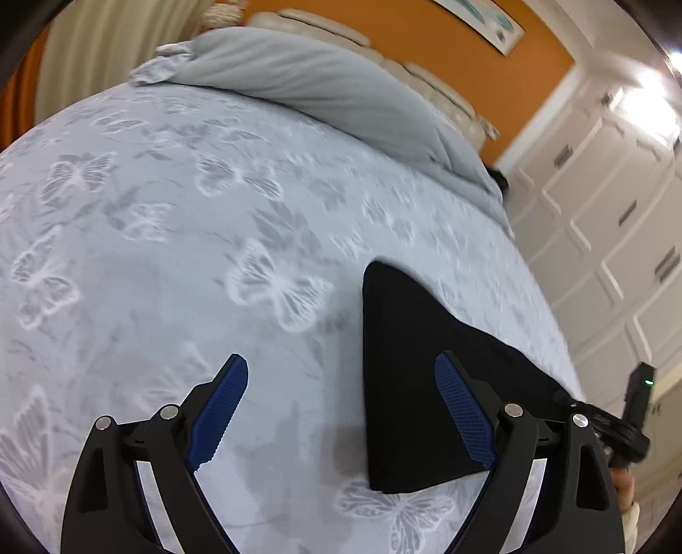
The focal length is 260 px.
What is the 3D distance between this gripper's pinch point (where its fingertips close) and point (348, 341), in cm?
13.8

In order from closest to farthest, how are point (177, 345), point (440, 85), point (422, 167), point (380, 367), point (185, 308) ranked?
point (177, 345), point (185, 308), point (380, 367), point (422, 167), point (440, 85)

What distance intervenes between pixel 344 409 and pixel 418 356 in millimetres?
107

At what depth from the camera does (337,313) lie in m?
0.283

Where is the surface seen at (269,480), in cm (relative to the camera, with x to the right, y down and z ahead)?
(-5.3, 14.1, 15.0)

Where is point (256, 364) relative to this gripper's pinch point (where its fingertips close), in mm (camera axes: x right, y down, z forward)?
(-71, 29, 74)

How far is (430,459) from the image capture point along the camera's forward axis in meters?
0.199

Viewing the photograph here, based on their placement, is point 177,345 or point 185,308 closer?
point 177,345

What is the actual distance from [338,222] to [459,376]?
33.4cm

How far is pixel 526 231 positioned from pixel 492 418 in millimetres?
2092

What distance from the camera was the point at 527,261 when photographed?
5.078 ft

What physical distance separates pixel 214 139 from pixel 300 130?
0.922 ft

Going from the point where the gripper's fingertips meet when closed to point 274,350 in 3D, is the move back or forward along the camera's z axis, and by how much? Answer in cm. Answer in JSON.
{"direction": "forward", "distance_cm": 9.0}

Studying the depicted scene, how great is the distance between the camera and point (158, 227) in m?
0.228

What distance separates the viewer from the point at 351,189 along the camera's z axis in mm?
494

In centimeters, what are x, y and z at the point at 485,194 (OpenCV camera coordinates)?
(67.1, -43.5, 105.8)

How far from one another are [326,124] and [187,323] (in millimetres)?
796

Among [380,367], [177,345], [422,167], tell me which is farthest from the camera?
[422,167]

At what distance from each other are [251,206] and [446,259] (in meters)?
0.386

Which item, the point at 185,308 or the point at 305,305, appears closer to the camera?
the point at 185,308

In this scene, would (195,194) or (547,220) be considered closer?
(195,194)

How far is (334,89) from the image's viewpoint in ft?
2.033

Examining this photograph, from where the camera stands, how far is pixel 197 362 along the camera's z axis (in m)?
0.179

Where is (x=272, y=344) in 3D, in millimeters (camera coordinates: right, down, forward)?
(-62, 51, 223)

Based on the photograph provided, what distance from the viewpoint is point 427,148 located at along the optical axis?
2.688 feet

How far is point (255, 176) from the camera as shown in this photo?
36.8 cm

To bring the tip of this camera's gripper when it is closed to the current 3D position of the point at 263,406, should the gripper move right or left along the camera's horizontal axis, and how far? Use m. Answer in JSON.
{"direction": "left", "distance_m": 0.062}
